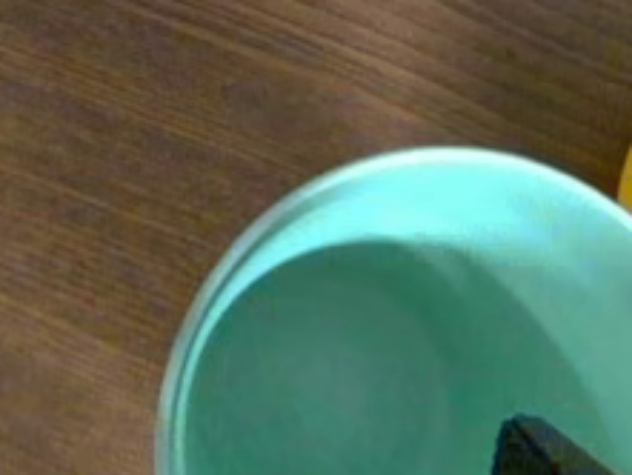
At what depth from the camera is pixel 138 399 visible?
0.202 m

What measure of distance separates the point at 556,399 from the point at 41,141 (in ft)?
0.397

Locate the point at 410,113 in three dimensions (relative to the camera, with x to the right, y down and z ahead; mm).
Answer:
(22, -30, 222)

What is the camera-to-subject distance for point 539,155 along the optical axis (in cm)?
22.7

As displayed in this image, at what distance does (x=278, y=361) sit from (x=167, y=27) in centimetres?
8.2

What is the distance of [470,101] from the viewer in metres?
0.225

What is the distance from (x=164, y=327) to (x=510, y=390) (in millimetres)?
76

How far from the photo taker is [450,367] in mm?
189

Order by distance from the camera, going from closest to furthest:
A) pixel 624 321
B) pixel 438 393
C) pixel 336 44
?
pixel 624 321 → pixel 438 393 → pixel 336 44

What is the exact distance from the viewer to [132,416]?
0.201 meters

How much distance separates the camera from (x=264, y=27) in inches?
8.60

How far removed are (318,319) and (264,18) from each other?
7.4cm

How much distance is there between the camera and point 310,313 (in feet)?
0.634

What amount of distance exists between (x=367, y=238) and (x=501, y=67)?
0.255 ft

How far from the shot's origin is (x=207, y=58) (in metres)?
0.215

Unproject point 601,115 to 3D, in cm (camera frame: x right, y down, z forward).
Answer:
(6.9, -3.0, 23.1)

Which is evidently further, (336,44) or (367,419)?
(336,44)

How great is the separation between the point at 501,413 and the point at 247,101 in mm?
90

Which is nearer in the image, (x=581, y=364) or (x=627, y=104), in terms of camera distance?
(x=581, y=364)

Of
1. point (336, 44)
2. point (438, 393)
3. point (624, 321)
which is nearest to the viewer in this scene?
point (624, 321)

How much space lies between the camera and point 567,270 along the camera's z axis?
14.4cm

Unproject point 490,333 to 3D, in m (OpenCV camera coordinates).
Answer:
(0.031, 0.017, 0.172)
